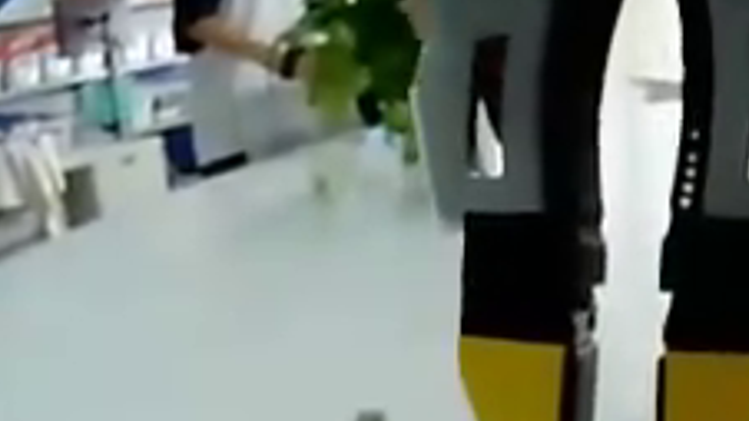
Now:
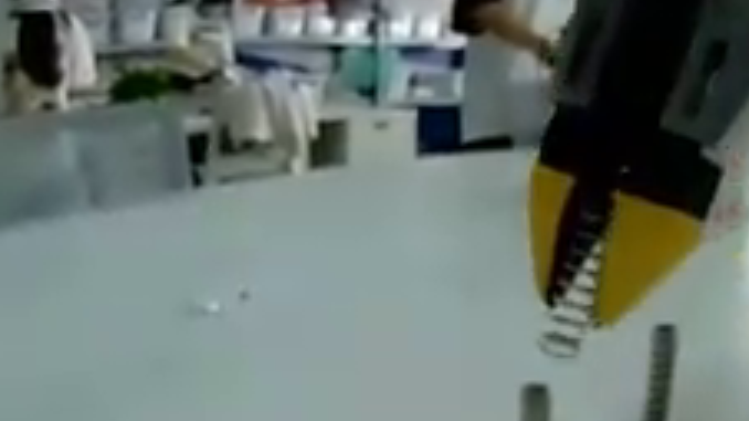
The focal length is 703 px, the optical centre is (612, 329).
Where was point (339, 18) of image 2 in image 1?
[73, 56]
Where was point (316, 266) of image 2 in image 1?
[43, 370]
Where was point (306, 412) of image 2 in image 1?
out of view
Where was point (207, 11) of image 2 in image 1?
out of view
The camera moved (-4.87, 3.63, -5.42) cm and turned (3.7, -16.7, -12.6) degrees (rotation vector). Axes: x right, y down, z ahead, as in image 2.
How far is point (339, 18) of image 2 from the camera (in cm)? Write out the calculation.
In image 1: (73, 56)
Lens distortion: too large to triangulate
Depth ≈ 371.9 cm
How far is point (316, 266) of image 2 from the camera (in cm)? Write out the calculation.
In image 1: (43, 370)
Lens distortion: too large to triangulate
Depth ≈ 60.2 cm
